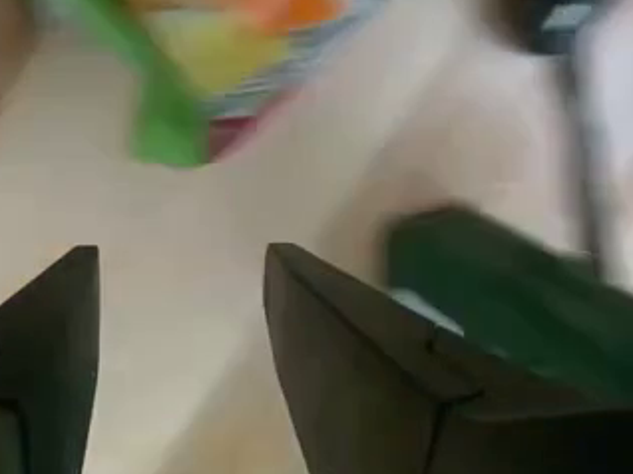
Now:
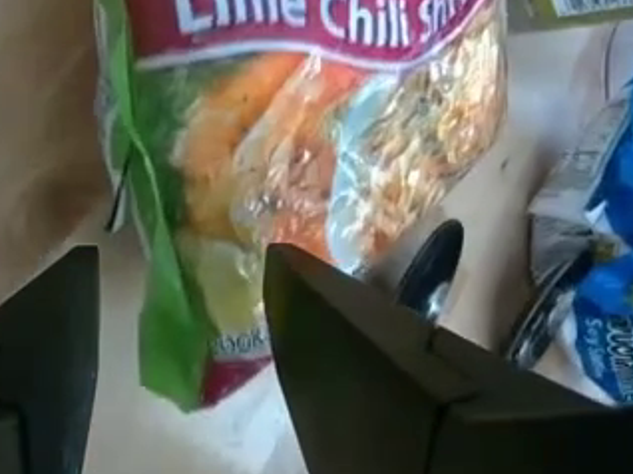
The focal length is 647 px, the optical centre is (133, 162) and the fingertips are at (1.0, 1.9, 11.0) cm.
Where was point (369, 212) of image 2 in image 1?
out of view
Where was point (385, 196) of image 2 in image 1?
out of view
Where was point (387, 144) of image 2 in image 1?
out of view
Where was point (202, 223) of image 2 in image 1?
[139, 0]
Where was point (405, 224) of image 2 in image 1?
out of view
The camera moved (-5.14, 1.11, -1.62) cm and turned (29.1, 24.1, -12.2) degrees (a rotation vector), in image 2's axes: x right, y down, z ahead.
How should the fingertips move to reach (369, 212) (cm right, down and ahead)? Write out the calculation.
Match in image 1: out of view, so can't triangulate
Depth by eye: about 12.7 cm
Right of the camera = (x - centre x) * depth / focal length = (369 - 133) * 12.7 / 647 = 4.6 cm
Down from the camera = (y - centre y) * depth / focal length = (212 - 162) * 12.7 / 647 = 1.0 cm
From the fingertips = (right, down, depth) - fingertips = (4.6, 1.0, 12.7) - (1.0, 1.9, 11.0) = (3.6, -0.9, 1.7) cm
Is that point where the fingertips would close? no
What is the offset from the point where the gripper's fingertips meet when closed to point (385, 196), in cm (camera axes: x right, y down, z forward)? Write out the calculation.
Match in image 1: out of view, so can't triangulate
Depth by eye: about 12.9 cm
Right of the camera = (x - centre x) * depth / focal length = (385 - 133) * 12.9 / 647 = 5.0 cm
Down from the camera = (y - centre y) * depth / focal length = (196 - 162) * 12.9 / 647 = 0.7 cm
From the fingertips = (right, down, depth) - fingertips = (5.0, 0.7, 12.9) - (1.0, 1.9, 11.0) = (4.0, -1.2, 1.9) cm
Is that point where the fingertips would close? no
